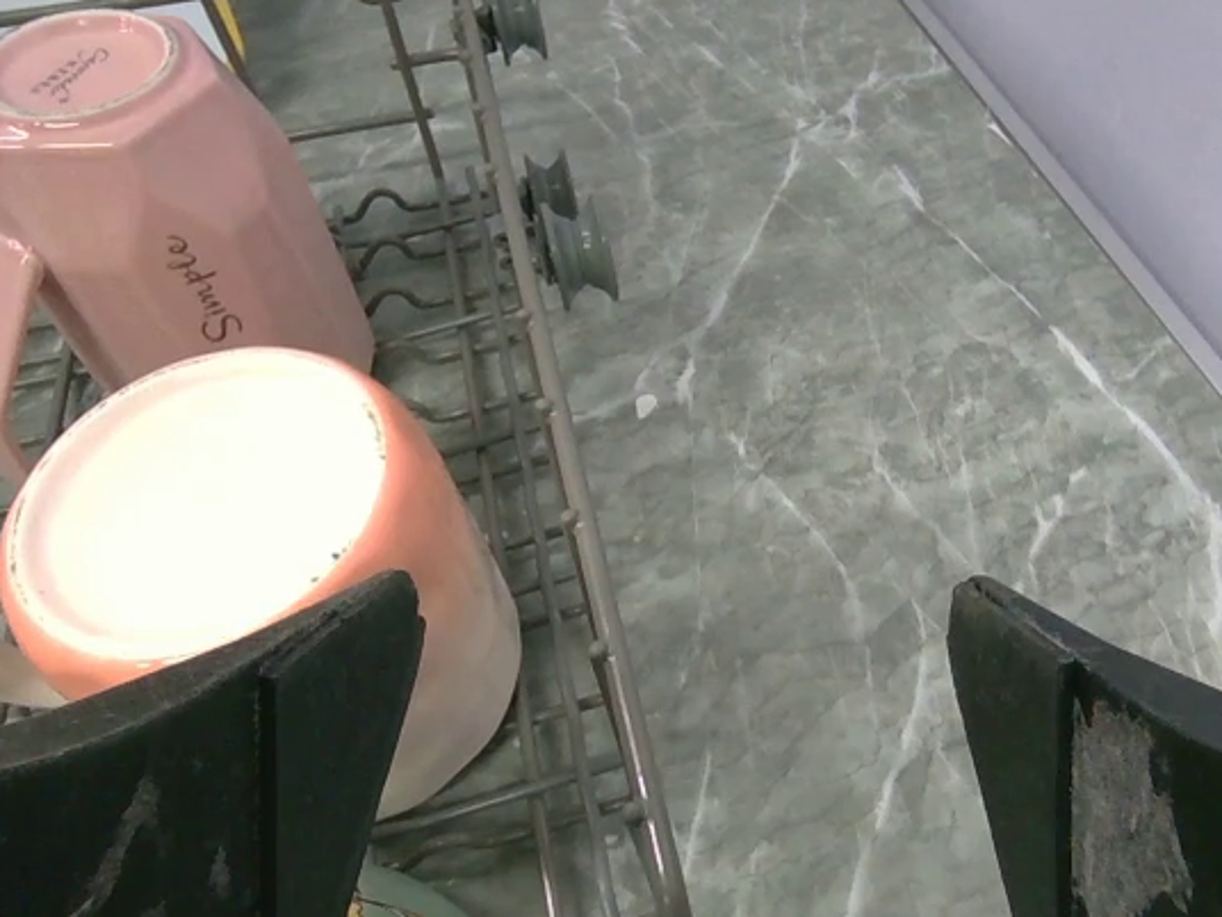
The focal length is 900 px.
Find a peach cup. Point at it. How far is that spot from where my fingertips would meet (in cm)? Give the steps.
Where the fingertips would meet: at (698, 585), depth ≈ 14.9 cm
Peach cup: at (220, 512), depth ≈ 17.0 cm
Forward = object depth - fingertip depth = 17.0 - 14.9 = 2.1 cm
Right of the fingertips ≈ -9.2 cm
Down from the fingertips ≈ -1.1 cm
Total distance = sqrt(forward^2 + right^2 + down^2) = sqrt(2.1^2 + (-9.2)^2 + (-1.1)^2) = 9.5 cm
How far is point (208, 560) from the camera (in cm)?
16.4
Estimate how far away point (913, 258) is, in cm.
35.9
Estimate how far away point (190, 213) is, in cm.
22.2
